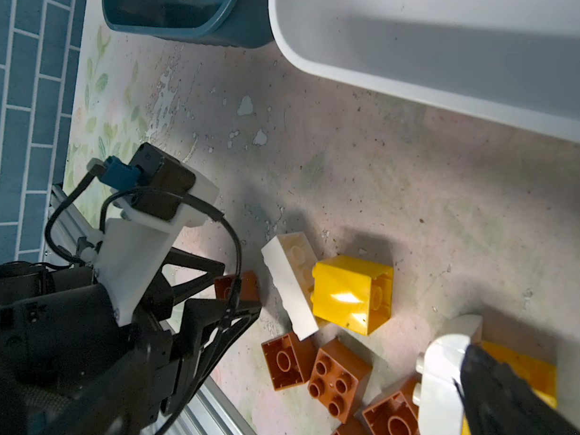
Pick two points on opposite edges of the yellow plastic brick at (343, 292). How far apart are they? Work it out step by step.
Actual span: about 4.7 cm
Opposite edges: (314, 285), (390, 303)
Span in the image = sqrt((390 - 314)^2 + (303 - 285)^2) = 78 px
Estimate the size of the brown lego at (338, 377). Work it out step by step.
Actual span: about 3.7 cm
Opposite edges: (320, 401), (357, 356)
Span in the image = sqrt((357 - 320)^2 + (401 - 356)^2) = 58 px
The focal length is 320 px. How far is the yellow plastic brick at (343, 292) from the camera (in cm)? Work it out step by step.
Distance = focal length * actual span / span in the image = 320 * 4.7 / 78 = 19.3 cm
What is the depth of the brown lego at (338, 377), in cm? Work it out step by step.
Distance = focal length * actual span / span in the image = 320 * 3.7 / 58 = 20.4 cm
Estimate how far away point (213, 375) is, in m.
0.32
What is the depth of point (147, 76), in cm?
42.0
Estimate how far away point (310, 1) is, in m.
0.20
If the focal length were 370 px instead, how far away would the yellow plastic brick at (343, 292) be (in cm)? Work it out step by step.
Distance = focal length * actual span / span in the image = 370 * 4.7 / 78 = 22.3 cm
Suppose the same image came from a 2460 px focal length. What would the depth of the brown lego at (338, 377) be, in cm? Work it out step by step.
Distance = focal length * actual span / span in the image = 2460 * 3.7 / 58 = 156.9 cm
